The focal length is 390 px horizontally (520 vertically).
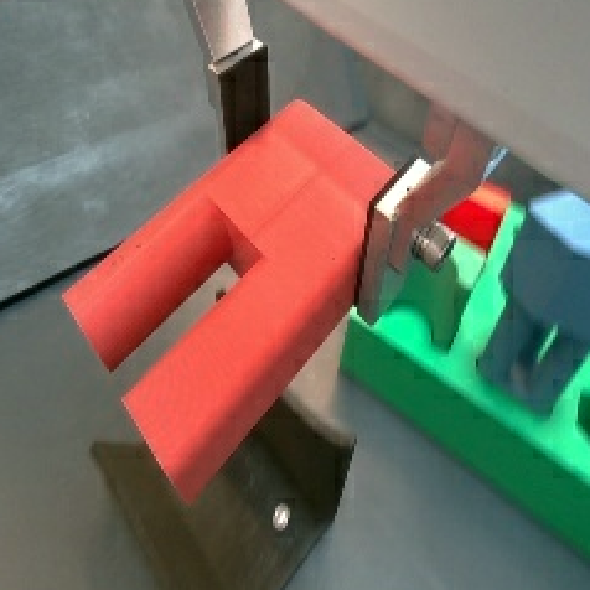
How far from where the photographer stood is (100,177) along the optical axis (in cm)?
38.6

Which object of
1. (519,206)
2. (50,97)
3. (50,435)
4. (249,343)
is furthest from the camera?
(519,206)

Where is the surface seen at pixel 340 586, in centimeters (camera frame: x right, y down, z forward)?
(2.9, 13.6, 23.9)

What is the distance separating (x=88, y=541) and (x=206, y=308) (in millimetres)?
170

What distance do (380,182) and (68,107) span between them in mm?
371

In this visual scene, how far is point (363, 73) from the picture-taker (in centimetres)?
61.5

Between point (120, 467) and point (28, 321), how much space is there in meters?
0.17

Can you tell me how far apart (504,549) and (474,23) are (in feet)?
0.92

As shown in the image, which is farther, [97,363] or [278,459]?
[97,363]

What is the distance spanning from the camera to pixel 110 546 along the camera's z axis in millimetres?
238

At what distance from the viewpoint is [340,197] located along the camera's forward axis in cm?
12.9

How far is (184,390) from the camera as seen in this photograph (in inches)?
3.96

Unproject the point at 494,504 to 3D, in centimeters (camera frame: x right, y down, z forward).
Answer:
(14.4, 11.4, 27.9)

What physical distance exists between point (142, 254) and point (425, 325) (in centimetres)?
23.8

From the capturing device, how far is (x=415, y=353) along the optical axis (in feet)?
0.94

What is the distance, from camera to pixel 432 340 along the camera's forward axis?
294 millimetres

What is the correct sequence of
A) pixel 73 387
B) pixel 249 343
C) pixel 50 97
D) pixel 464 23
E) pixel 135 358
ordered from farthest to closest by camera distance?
pixel 50 97
pixel 135 358
pixel 73 387
pixel 249 343
pixel 464 23

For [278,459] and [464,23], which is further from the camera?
[278,459]

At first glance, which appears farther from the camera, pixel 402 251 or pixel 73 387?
pixel 73 387

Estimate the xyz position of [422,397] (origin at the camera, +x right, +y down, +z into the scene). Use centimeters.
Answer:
(9.7, 5.9, 29.4)

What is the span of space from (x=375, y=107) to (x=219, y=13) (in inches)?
20.87

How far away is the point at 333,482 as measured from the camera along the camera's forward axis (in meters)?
0.23

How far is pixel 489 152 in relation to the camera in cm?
8.6
